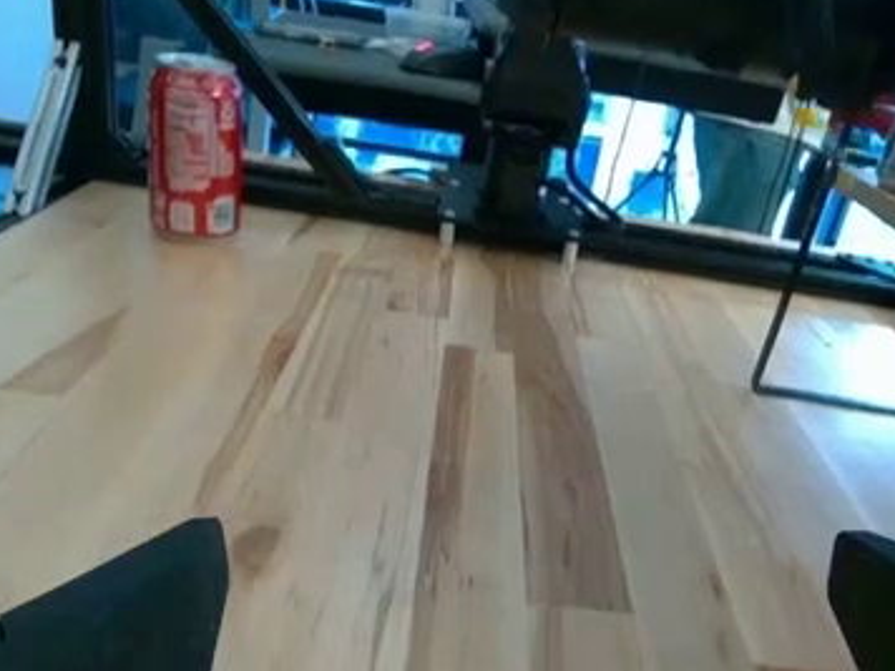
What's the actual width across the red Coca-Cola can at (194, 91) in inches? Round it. 2
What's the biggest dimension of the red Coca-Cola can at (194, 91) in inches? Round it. 5
